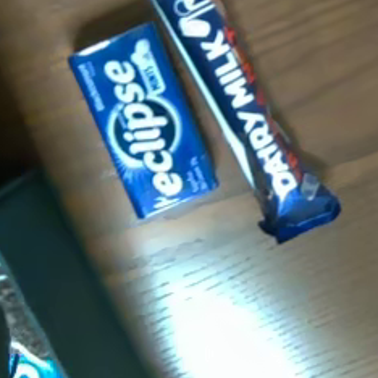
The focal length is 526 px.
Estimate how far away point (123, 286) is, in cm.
25.7
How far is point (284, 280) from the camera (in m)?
0.262
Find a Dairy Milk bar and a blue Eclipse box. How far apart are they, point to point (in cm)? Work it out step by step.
Dairy Milk bar: at (233, 89), depth ≈ 21.5 cm
Blue Eclipse box: at (146, 133), depth ≈ 22.3 cm
Difference in the image plane ≈ 4.1 cm
Depth difference = 22.3 - 21.5 = 0.8 cm
Straight-line distance = √(difference in the image plane² + depth difference²) = √(4.1² + 0.8²) = 4.2 cm
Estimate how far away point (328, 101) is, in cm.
24.8
